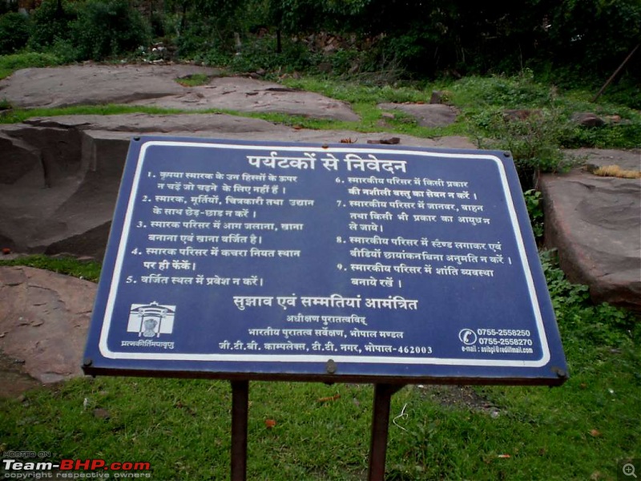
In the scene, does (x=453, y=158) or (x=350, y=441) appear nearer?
(x=453, y=158)

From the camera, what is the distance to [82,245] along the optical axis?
15.4ft

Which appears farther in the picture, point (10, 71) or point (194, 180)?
point (10, 71)

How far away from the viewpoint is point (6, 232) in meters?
4.82

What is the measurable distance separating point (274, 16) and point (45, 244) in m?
9.35

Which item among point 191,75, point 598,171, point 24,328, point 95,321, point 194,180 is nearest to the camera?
point 95,321

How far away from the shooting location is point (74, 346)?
11.7 feet

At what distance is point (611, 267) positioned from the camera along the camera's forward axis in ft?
13.0

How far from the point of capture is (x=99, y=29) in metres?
12.4

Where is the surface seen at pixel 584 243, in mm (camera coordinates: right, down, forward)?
(1990, 21, 4207)

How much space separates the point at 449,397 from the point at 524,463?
2.06ft

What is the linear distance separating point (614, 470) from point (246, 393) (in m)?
2.01

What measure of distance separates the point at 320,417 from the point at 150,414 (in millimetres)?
955

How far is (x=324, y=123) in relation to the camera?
6531mm

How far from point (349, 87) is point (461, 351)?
785 cm

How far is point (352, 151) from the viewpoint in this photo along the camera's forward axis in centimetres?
236

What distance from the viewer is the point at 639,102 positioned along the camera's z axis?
31.9ft

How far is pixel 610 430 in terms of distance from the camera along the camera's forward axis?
3.07m

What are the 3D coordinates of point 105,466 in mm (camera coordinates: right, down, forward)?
(-1059, 1110, 2746)

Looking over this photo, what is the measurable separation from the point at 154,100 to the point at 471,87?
4669mm

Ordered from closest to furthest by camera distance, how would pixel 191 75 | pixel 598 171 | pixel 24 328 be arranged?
1. pixel 24 328
2. pixel 598 171
3. pixel 191 75

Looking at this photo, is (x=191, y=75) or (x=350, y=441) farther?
(x=191, y=75)

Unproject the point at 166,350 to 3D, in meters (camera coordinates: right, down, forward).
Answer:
(-0.50, 0.36, 1.81)
